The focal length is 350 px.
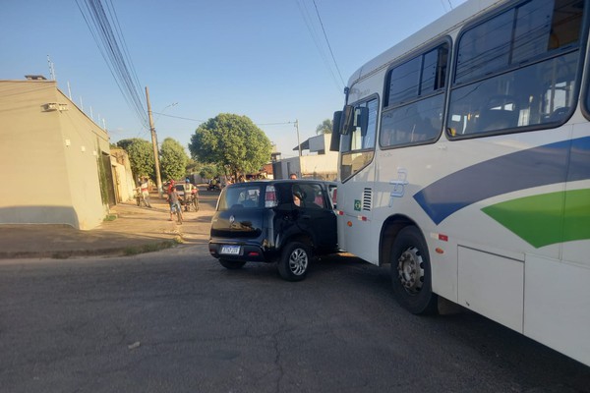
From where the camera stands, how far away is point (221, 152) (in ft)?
136

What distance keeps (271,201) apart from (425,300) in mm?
2850

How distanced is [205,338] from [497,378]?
9.16 feet

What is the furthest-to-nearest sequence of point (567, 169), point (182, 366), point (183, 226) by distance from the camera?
1. point (183, 226)
2. point (182, 366)
3. point (567, 169)

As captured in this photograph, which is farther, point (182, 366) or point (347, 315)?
point (347, 315)

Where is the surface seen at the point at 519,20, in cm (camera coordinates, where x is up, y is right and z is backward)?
(146, 186, -288)

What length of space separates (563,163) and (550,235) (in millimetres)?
515

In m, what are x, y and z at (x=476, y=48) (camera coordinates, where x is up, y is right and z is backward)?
(1.42, 1.74, -3.34)

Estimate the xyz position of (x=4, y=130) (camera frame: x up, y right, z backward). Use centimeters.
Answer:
(210, -918, -1099)

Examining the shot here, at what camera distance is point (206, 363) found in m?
3.22

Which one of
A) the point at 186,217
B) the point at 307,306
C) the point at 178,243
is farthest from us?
the point at 186,217

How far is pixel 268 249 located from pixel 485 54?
391 cm

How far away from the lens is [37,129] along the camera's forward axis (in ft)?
36.8

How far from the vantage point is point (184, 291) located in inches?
214

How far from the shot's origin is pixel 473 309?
10.7ft

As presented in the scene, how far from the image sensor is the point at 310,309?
14.9 feet

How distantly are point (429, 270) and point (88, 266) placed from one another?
6.83m

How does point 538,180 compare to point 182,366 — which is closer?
point 538,180

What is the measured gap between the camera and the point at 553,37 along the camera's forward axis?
2598 mm

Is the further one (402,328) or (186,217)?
(186,217)

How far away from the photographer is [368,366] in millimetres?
3131

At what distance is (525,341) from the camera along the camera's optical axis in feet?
11.8

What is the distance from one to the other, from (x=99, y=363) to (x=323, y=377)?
2066mm
